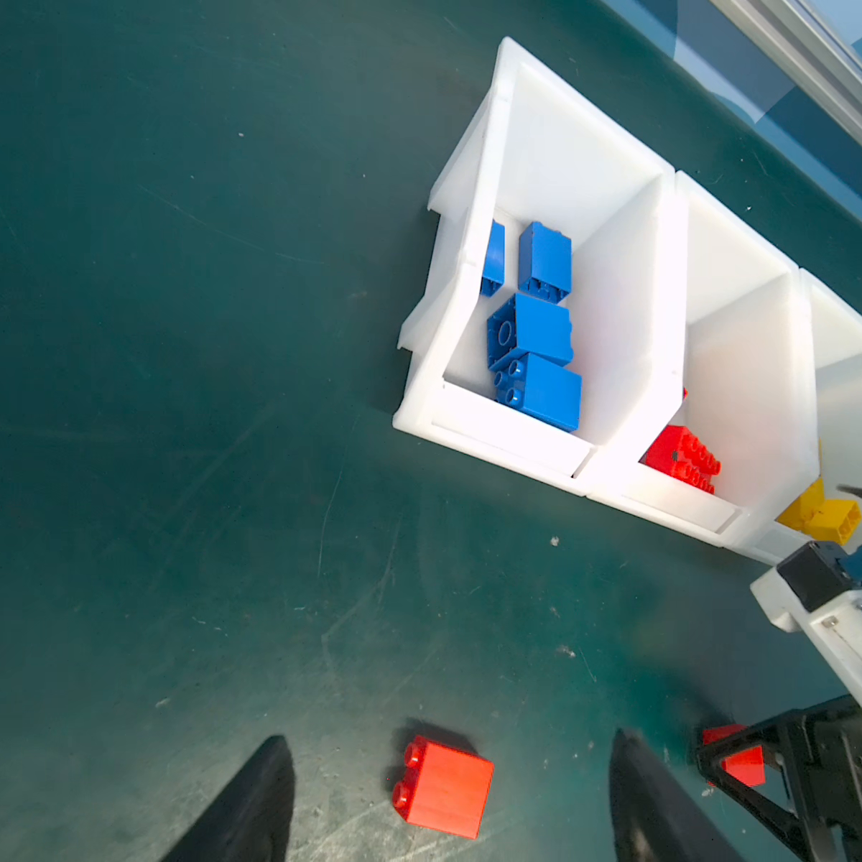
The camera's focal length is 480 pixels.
[request] If someone at the camera is told to take the rightmost of the two, which do they pick, the yellow brick at (835, 522) or the blue brick at (538, 387)?
[reply] The yellow brick.
[request] If the arm on the image's left takes whichever of the two is further left, which does it take, the yellow brick at (835, 522) or the blue lego at (547, 249)?
[reply] The blue lego.
[request] A curtain is lowered over the photo from its top edge. Which of the blue brick at (538, 387) or the blue lego at (547, 249) gets covered first?
[reply] The blue lego.
